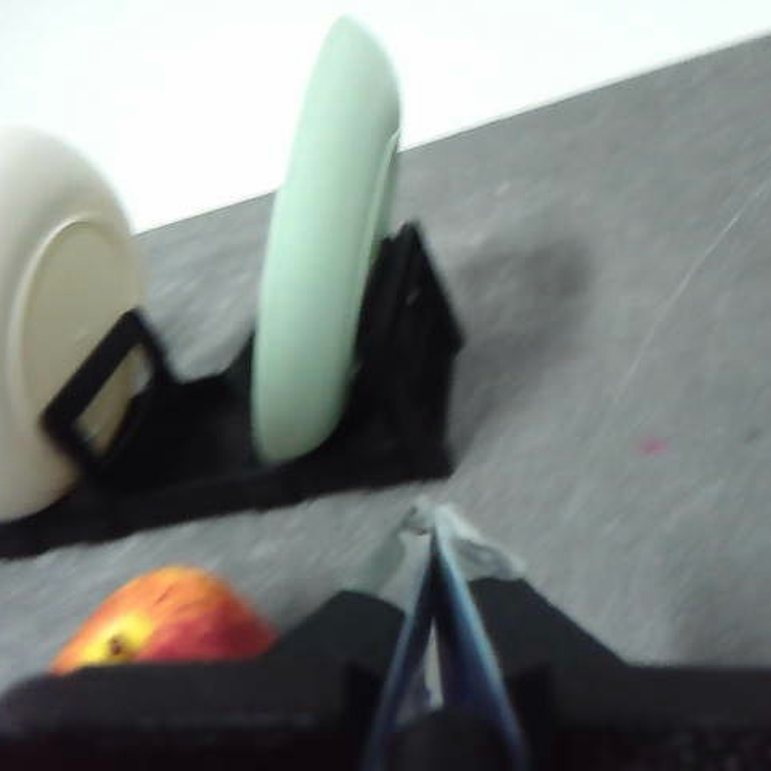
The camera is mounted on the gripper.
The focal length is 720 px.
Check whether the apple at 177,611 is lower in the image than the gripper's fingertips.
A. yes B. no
A
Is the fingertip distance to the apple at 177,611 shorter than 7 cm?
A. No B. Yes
A
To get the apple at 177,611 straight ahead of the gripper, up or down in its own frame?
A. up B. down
B
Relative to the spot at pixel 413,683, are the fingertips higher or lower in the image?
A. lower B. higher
B
